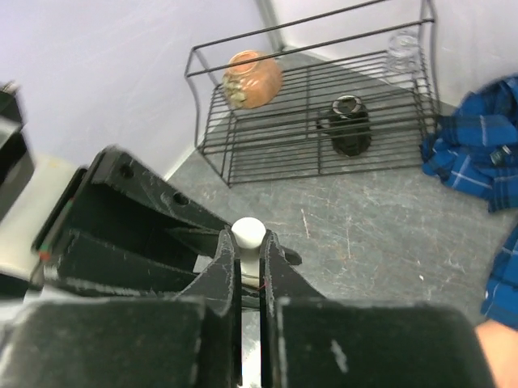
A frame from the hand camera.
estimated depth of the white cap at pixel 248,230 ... 13.8 centimetres
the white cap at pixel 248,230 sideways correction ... 0.2 centimetres to the left
